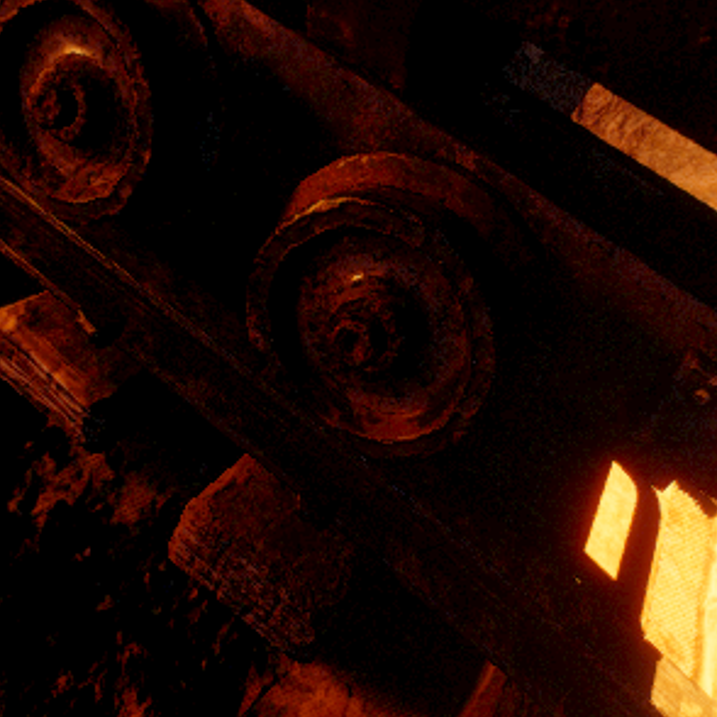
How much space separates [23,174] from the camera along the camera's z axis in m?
1.16

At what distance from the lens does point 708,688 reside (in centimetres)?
123

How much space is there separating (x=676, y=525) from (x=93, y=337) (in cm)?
111

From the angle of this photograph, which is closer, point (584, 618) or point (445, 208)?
point (445, 208)

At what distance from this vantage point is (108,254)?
1144 millimetres

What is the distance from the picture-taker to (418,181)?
97 centimetres

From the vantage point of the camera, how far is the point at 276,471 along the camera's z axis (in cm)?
110

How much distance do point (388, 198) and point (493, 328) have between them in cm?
20

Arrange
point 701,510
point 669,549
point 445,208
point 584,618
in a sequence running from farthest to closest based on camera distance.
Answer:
point 701,510 > point 669,549 > point 584,618 > point 445,208

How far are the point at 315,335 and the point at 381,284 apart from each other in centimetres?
14

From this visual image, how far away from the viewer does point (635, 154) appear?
10.3ft

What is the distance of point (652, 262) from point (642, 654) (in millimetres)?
495

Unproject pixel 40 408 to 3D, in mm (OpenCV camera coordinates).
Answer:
(-455, 62, 1131)

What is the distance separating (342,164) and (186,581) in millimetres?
599

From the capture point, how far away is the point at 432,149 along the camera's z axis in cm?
102

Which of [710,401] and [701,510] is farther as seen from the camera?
[701,510]

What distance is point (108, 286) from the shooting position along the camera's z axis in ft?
3.87

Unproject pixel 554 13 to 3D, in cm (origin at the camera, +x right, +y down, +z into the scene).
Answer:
(18, -32, 68)

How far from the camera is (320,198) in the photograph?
1036mm

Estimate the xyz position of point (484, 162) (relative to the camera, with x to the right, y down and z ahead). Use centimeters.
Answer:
(16, -26, 100)

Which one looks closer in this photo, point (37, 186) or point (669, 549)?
point (37, 186)

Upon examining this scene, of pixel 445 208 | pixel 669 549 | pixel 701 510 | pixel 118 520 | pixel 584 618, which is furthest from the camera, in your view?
pixel 701 510

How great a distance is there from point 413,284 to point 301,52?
374 mm
